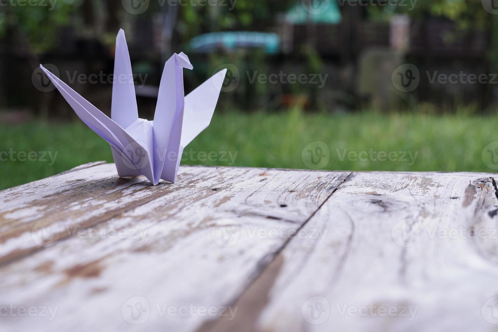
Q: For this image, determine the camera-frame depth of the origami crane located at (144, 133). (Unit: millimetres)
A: 382 mm
